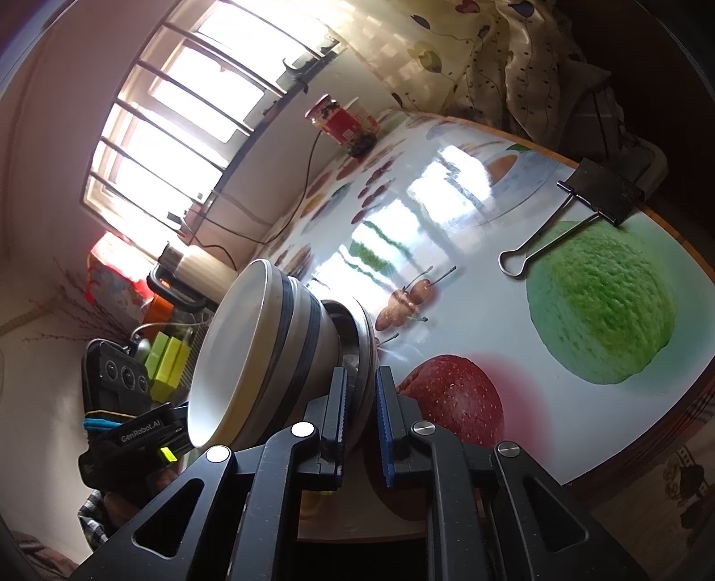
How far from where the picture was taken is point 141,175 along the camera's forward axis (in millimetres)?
615

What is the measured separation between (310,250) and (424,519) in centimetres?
35.3

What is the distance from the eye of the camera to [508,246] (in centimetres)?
13.7

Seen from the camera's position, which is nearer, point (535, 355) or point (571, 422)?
point (571, 422)

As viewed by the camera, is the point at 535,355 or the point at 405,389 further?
the point at 405,389

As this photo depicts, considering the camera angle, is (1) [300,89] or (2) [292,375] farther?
(1) [300,89]

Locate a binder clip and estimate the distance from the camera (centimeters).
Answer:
(577, 210), 10.8 centimeters

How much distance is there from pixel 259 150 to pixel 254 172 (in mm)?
67

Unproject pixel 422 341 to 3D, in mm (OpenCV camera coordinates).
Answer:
(38, 22, 155)

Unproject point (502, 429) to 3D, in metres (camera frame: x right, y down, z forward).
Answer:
(0.060, 0.052, 0.093)

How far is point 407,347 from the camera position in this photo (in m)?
0.160

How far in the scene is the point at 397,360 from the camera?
162 mm

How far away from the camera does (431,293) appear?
6.61 inches

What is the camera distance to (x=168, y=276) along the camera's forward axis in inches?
22.85

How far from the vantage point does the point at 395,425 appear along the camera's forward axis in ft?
0.261

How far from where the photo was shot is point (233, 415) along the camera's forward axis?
0.092m

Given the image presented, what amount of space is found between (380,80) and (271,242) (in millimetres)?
482

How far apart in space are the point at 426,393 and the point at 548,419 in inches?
2.58
